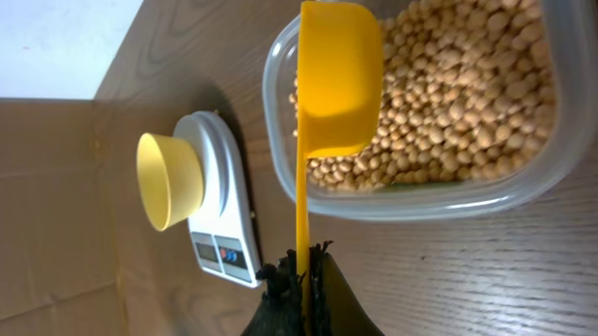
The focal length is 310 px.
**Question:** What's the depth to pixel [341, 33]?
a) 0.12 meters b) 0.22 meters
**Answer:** a) 0.12 meters

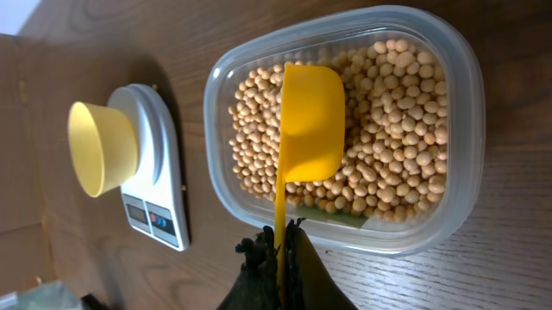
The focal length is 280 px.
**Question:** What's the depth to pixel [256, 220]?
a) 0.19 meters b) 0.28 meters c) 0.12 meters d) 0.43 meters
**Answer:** a) 0.19 meters

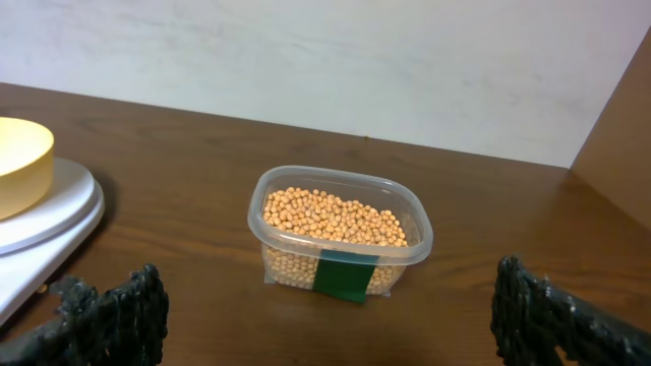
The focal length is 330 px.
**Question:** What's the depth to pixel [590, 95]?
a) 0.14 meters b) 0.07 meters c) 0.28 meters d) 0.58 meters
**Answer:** d) 0.58 meters

